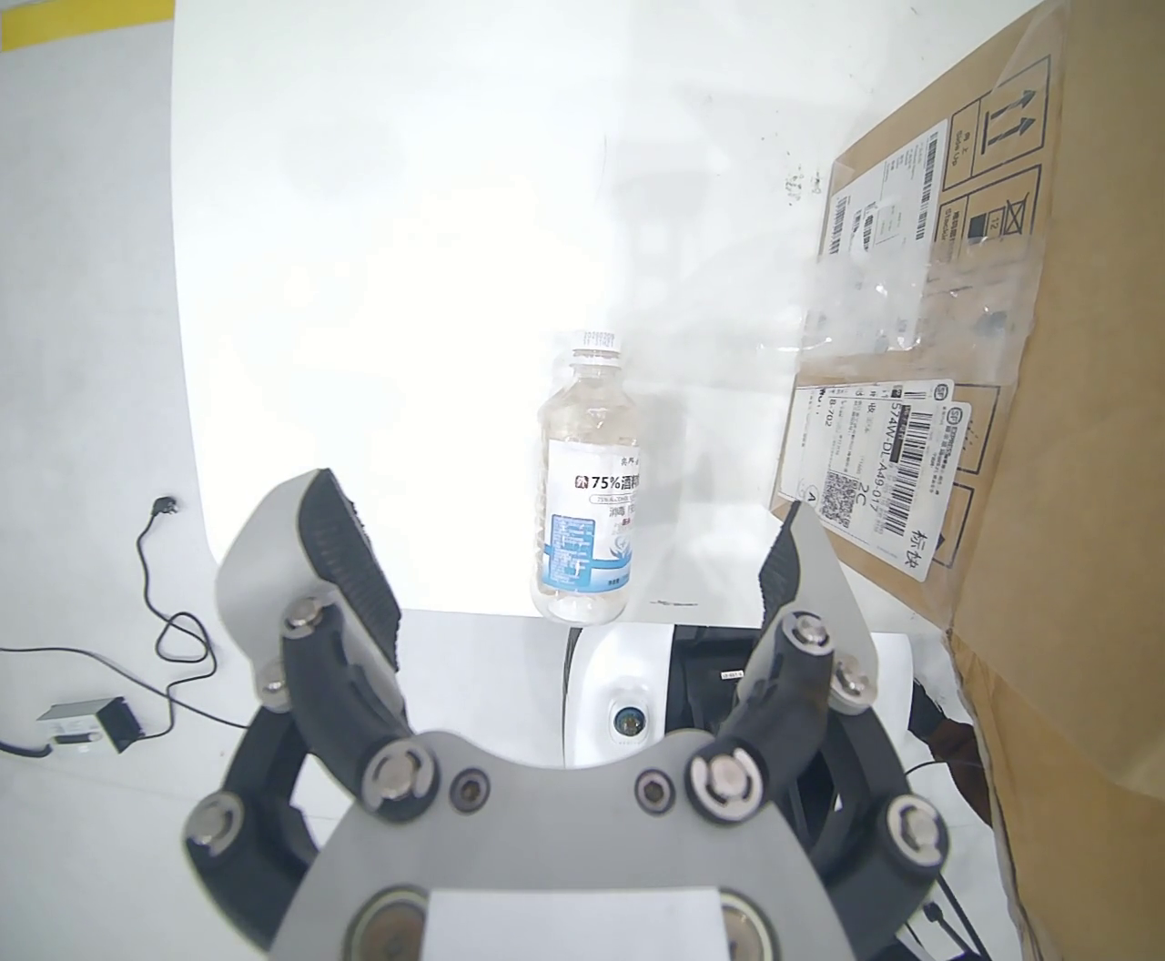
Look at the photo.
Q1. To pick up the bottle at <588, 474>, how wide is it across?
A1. 5.9 centimeters

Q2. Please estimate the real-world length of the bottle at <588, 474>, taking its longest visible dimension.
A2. 17.5 centimeters

